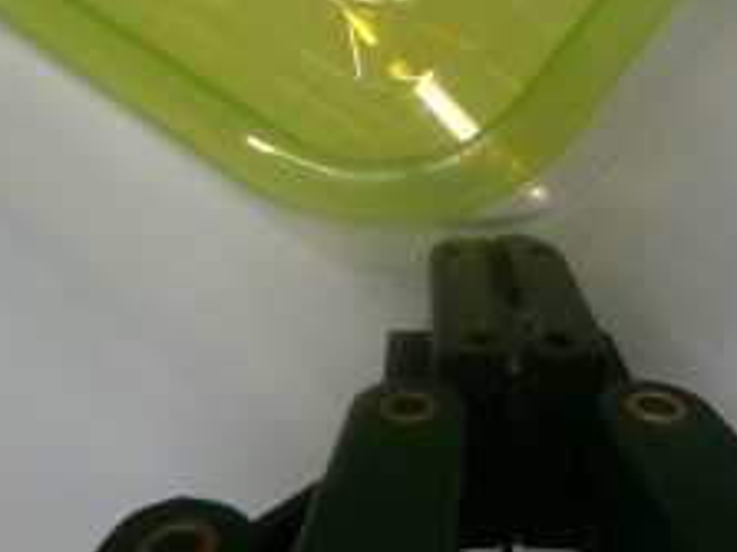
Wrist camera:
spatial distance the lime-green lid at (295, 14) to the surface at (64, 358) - 7.3 centimeters
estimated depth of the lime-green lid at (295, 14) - 13.5 centimeters
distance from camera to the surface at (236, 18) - 13.7 centimeters
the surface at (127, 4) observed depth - 14.1 centimeters
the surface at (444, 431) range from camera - 6.7 centimeters
